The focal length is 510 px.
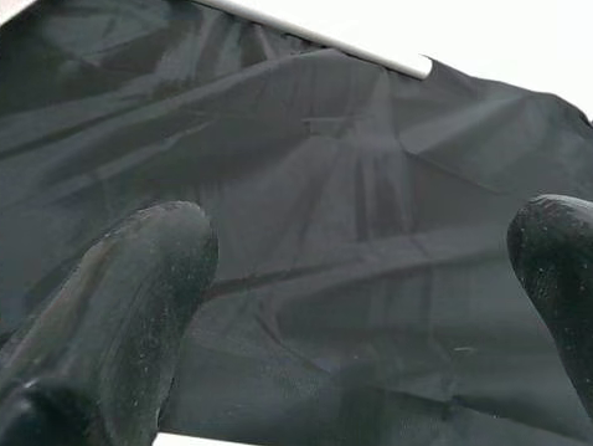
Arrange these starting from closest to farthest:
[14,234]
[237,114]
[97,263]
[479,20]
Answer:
1. [97,263]
2. [14,234]
3. [237,114]
4. [479,20]

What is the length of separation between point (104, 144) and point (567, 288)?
10.52 inches

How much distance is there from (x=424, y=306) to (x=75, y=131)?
22.0 centimetres

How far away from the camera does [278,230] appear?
284mm

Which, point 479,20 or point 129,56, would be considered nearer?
point 129,56

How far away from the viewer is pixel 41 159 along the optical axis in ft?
0.87

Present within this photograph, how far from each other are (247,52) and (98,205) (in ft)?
0.91

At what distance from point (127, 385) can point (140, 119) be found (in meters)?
0.28

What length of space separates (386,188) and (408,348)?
0.14 meters

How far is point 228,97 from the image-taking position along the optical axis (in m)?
0.39

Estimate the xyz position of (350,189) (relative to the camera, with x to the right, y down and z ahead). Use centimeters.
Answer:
(3.7, -2.3, 34.1)

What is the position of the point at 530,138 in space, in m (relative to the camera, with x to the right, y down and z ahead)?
(0.265, -0.095, 0.552)

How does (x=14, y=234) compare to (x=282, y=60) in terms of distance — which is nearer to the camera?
(x=14, y=234)

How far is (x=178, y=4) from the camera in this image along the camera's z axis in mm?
512

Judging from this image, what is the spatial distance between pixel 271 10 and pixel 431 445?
0.47 meters

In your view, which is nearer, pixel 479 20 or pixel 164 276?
pixel 164 276

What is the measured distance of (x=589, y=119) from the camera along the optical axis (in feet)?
2.27

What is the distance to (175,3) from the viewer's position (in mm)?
512

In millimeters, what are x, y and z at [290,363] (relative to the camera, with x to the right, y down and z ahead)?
(-2, 59, 217)

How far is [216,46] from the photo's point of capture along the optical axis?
1.517ft

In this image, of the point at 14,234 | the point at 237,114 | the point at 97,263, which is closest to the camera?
the point at 97,263

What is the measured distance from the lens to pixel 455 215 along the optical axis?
358 millimetres

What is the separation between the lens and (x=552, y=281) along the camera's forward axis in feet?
0.28
